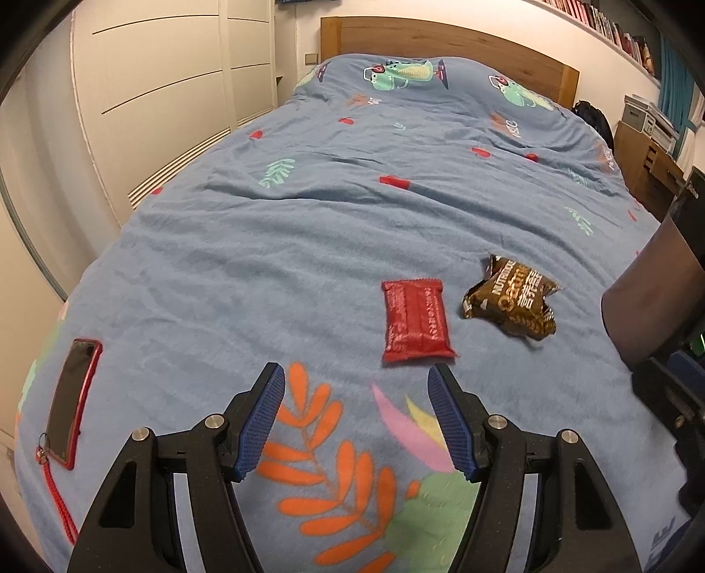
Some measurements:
| the crumpled brown packet @ [511, 300] distance to camera (inches) | 7.7 |
| lens-to-blue bedspread @ [309, 229] distance (inches) | 11.0 |
| depth of the flat red packet @ [417, 321] (inches) | 8.0 |
| depth order the point at [368, 247] vs the point at [394, 303] - farther | point at [368, 247] |
| the point at [391, 460] or the point at [278, 124] farther away | point at [278, 124] |
| the point at [538, 338] observed depth (inches) | 7.4 |
| depth offset the point at [151, 256] relative to the point at [236, 335] (inches) | 2.8 |
